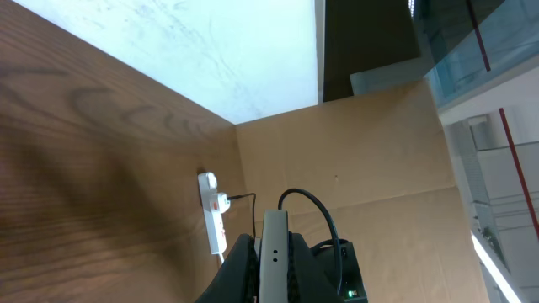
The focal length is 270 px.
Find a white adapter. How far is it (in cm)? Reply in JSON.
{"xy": [216, 203], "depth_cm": 67.9}
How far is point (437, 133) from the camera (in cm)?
98.5
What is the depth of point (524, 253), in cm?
258.1
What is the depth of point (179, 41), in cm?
45.9
